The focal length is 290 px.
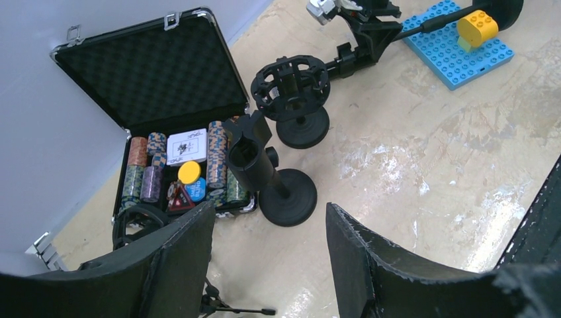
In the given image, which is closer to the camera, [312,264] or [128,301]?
[128,301]

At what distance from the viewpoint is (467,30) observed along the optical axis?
520mm

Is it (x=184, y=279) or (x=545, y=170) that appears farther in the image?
(x=545, y=170)

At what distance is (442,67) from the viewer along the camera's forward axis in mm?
548

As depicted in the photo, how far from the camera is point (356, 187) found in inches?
20.31

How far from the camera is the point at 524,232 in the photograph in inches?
16.82

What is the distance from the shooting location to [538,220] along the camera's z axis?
429mm

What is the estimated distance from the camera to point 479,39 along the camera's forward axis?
0.505 meters

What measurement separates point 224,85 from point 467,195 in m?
0.478

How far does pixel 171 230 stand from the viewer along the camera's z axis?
102 mm

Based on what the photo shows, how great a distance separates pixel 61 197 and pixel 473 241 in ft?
2.700

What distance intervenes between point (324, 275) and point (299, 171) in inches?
7.35

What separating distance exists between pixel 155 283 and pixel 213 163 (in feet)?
1.592

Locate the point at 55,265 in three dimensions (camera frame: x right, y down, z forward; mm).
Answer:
(-492, 224, 604)

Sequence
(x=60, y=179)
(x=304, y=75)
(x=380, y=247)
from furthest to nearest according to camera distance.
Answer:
(x=60, y=179)
(x=304, y=75)
(x=380, y=247)

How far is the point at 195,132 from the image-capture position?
2.006 feet

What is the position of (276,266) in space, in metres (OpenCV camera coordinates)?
(-0.015, 0.183, 0.494)

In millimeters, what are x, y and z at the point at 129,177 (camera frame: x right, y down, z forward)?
(-320, 33, 583)

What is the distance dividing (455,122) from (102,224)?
0.745 meters

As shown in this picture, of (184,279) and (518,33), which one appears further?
(518,33)

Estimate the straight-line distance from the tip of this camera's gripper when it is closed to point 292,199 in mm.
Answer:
374

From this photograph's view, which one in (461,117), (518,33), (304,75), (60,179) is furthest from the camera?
(60,179)

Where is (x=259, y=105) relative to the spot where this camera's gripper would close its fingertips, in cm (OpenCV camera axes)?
(-2.6, -10.1, 23.9)

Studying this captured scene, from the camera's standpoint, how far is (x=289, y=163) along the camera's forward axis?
0.566 meters

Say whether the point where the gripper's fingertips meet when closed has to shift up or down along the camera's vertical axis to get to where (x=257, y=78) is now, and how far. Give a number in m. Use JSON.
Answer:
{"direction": "up", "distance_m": 0.138}

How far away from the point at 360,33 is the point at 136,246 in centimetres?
48.2

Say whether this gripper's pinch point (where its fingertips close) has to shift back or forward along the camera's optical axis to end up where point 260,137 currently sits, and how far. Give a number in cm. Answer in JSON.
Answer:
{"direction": "forward", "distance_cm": 20.2}
